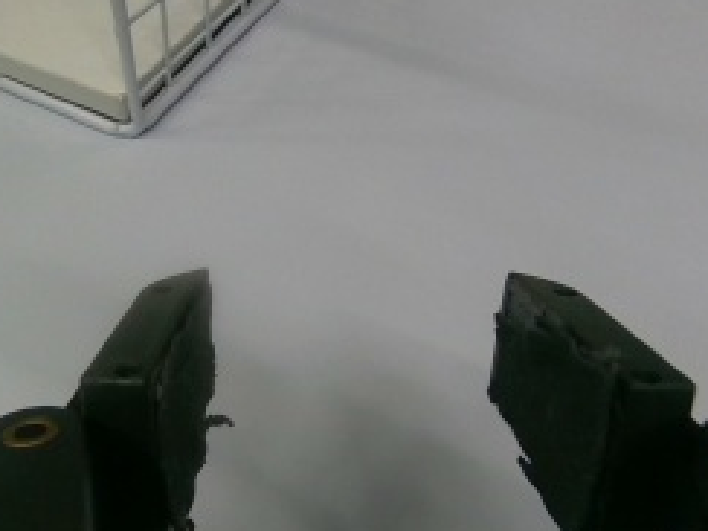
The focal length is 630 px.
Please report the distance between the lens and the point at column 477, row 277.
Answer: About 0.184 m.
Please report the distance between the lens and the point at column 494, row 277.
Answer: About 0.185 m.
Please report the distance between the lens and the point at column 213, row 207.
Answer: About 0.188 m.
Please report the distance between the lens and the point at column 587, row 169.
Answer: About 0.218 m.
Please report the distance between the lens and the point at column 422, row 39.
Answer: About 0.254 m.
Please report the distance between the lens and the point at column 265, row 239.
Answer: About 0.183 m.
